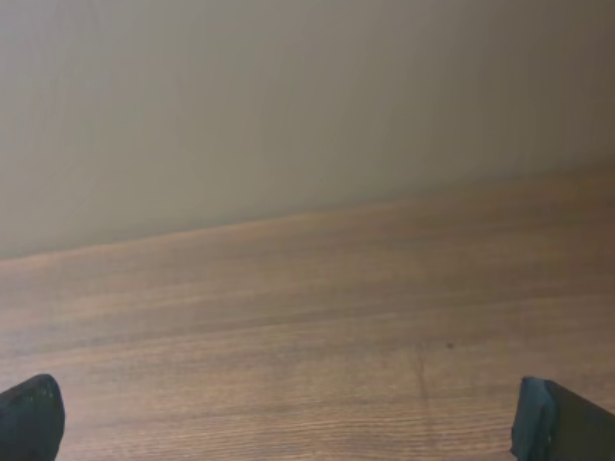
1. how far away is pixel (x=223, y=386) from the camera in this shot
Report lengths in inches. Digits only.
14.6
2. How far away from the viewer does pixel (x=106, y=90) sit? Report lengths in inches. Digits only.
22.6
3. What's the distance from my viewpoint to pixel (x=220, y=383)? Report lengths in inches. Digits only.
14.7
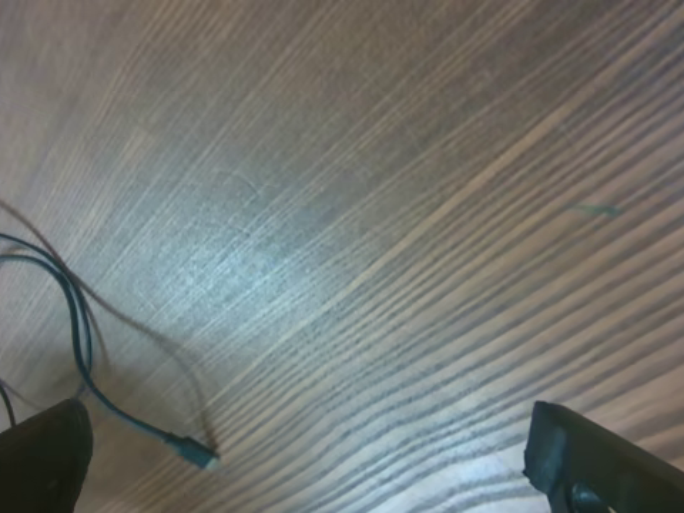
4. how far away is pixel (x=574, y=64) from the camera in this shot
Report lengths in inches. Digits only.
6.5
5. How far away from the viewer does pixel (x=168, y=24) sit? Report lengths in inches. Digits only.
8.2
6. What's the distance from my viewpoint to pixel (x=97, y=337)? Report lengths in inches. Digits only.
11.4
